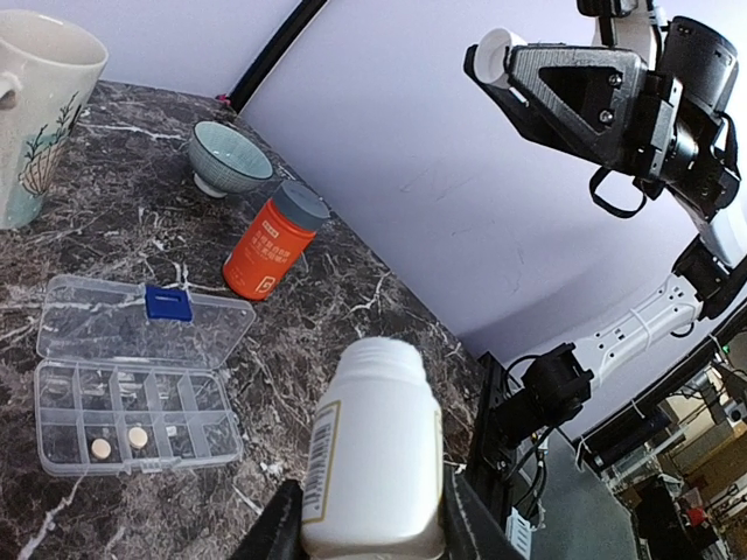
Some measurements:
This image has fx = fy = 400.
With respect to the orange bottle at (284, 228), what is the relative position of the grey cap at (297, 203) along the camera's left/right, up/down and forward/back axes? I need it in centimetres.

Right by 1.2 cm, up by 1.9 cm, back by 0.9 cm.

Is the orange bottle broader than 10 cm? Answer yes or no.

No.

